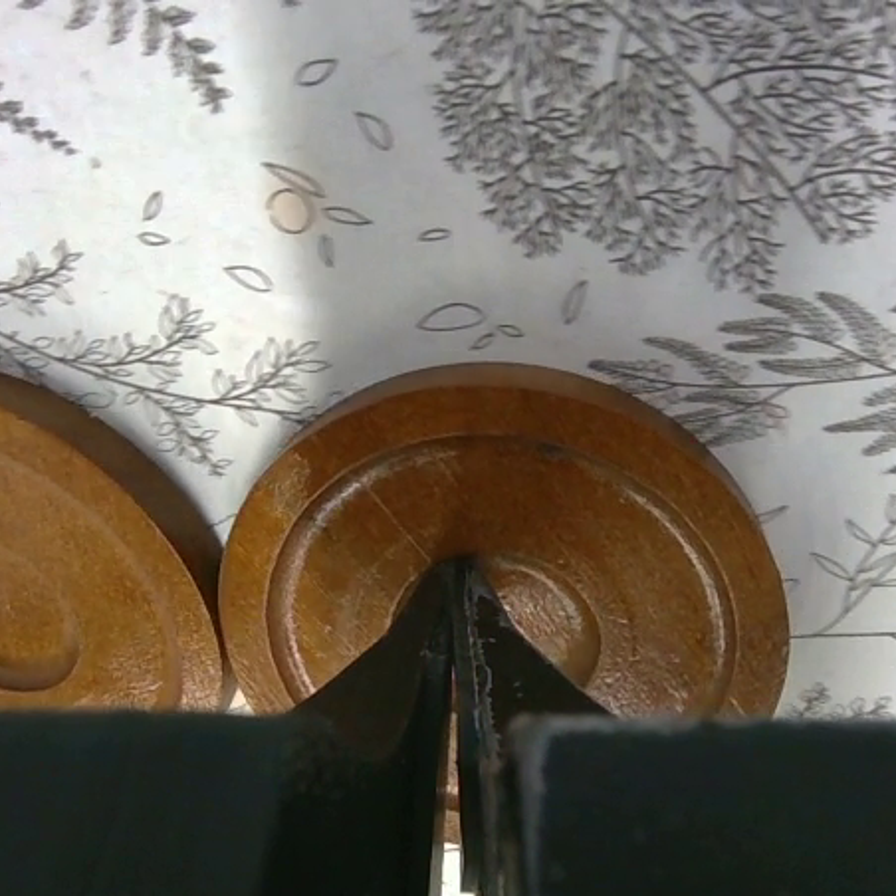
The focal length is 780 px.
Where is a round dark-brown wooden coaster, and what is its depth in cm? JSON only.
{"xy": [502, 536], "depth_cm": 14.3}
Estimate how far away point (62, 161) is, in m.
0.130
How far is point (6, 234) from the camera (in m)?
0.137
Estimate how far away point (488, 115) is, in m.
0.118
